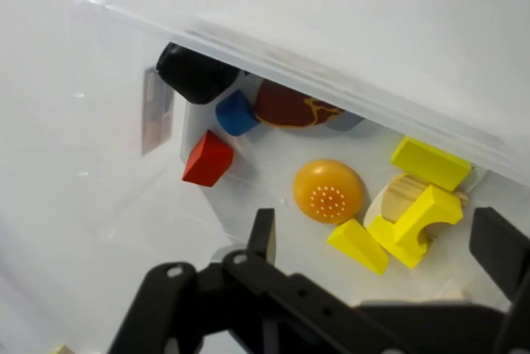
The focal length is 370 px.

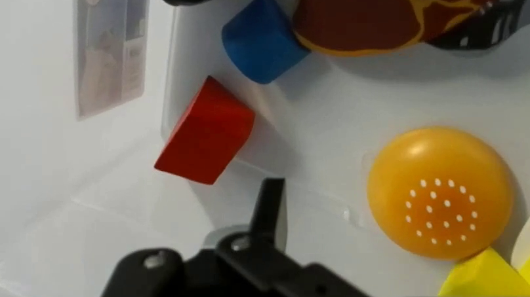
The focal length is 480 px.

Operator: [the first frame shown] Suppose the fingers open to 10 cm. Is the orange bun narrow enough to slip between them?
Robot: yep
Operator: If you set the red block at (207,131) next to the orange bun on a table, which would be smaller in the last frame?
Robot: the red block
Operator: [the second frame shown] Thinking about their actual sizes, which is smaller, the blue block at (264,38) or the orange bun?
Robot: the blue block
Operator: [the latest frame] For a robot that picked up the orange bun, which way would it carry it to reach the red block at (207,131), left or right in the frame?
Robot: left
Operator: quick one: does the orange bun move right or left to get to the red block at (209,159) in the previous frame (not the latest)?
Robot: left
